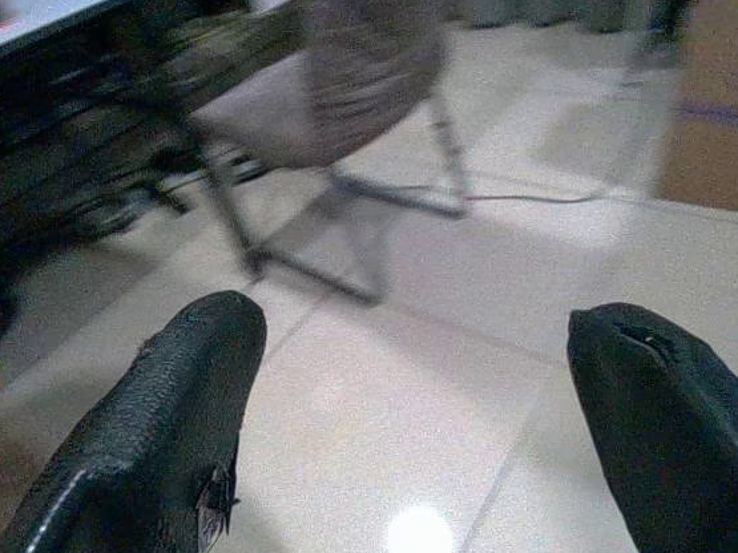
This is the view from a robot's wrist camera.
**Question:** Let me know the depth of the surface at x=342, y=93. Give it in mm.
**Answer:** I'd say 911 millimeters.

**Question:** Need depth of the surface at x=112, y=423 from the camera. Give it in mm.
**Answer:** 62 millimeters from the camera.

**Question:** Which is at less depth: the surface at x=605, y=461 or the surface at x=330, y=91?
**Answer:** The surface at x=605, y=461 is nearer.

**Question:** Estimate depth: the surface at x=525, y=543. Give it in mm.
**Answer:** Its depth is about 820 millimeters.

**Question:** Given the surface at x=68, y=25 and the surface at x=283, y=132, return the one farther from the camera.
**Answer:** The surface at x=283, y=132 sits farther back.

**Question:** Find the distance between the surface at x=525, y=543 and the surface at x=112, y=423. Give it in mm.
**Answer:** They're about 894 millimeters apart.

